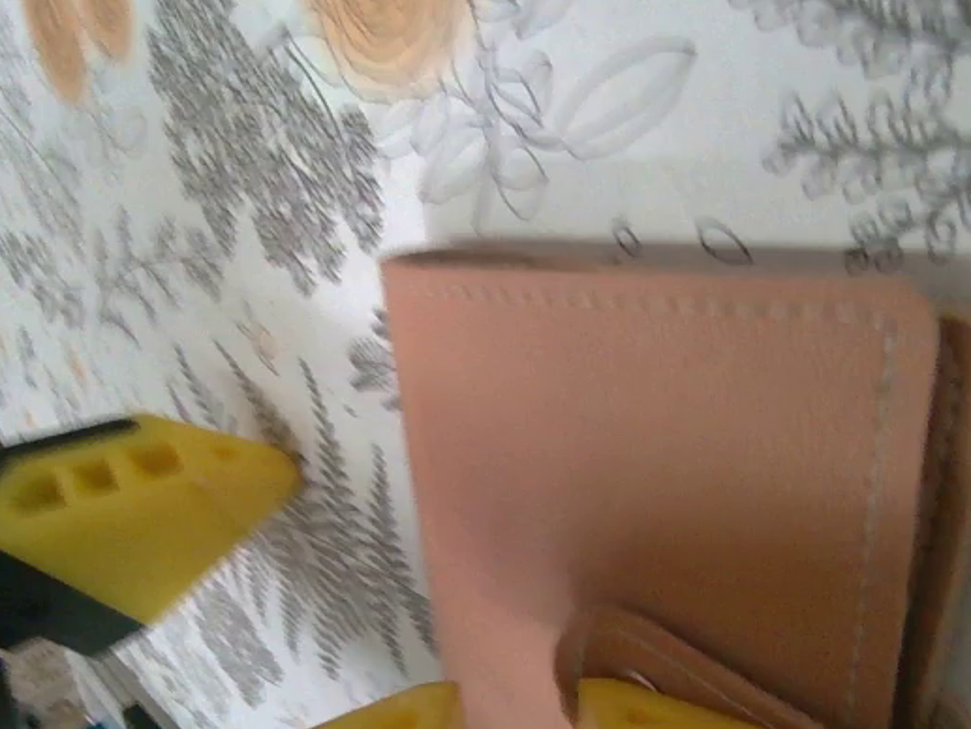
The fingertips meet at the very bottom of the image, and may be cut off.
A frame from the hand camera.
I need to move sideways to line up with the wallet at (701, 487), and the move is 1.8 centimeters to the right.
